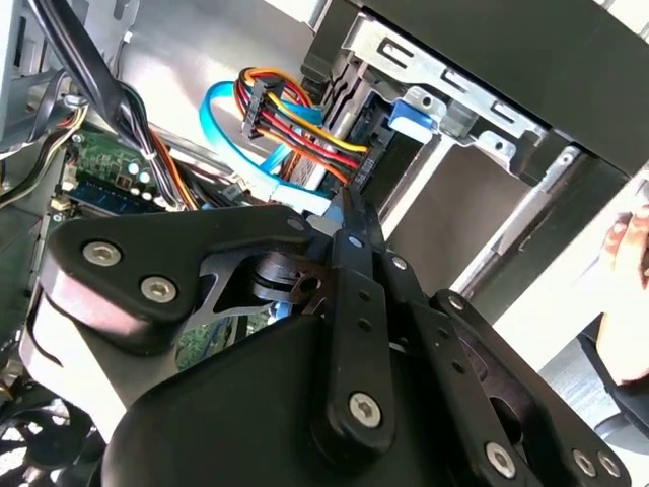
Input: distance camera the point at column 534, row 311
A. 16.3 inches
B. 32.2 inches
Output: A. 16.3 inches
Input: how far apart the point at column 104, row 304 and the point at column 51, row 346
A. 0.1 inches
B. 0.4 inches
C. 0.2 inches
D. 0.8 inches
Output: D. 0.8 inches
Input: In this picture, how far from the camera is the point at column 104, row 304?
A. 2.7 inches
B. 5.2 inches
Output: A. 2.7 inches
Input: Along the camera's viewing axis, how much farther is the point at column 272, row 17 than the point at column 506, row 214?
A. 3.9 inches
B. 8.6 inches
Output: A. 3.9 inches
Input: How long would a straight line from the point at column 272, row 17 to the point at column 534, row 311 be?
A. 14.5 inches
B. 7.0 inches
Output: A. 14.5 inches
Input: Is the point at column 432, row 39 further away from the camera than the point at column 51, row 346?
A. No
B. Yes
Output: B. Yes
Input: What depth does the camera see the point at column 282, row 426 at?
A. 1.4 inches
B. 0.8 inches
C. 2.5 inches
Output: C. 2.5 inches
